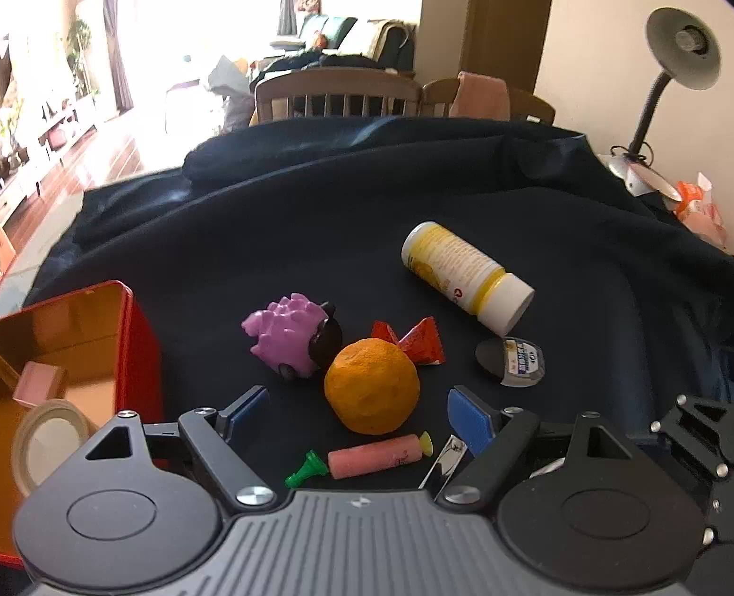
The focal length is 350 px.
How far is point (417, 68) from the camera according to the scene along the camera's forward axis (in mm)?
1766

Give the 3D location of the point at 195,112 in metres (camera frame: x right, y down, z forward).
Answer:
(-1.639, -1.812, 2.788)

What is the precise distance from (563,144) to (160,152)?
2884mm

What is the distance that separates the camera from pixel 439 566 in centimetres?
4.0

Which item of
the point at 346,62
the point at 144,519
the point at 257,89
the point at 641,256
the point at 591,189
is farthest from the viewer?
the point at 346,62

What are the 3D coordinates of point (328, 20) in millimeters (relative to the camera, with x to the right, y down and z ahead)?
(-341, -2586, 2537)

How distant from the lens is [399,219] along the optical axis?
0.35 metres

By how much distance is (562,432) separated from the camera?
0.09m

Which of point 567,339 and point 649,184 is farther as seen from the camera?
point 649,184

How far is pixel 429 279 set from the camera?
0.28m

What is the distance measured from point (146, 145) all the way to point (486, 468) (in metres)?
3.39

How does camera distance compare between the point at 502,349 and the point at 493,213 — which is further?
the point at 493,213

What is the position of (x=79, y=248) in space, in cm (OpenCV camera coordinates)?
(-33.8, -6.1, 31.3)

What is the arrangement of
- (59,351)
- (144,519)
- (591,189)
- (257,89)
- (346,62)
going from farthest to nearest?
(346,62) > (257,89) > (591,189) > (59,351) > (144,519)

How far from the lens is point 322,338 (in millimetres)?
213

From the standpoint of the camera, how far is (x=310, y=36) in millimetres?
2860

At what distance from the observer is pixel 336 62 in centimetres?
151.9

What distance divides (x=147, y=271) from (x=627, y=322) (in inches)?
17.73

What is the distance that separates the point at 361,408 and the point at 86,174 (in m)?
3.26

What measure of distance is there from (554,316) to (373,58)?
6.496 feet

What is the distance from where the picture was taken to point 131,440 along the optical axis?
0.07 meters

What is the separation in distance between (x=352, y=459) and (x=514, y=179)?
1.252 feet

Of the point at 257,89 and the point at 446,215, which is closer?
the point at 446,215
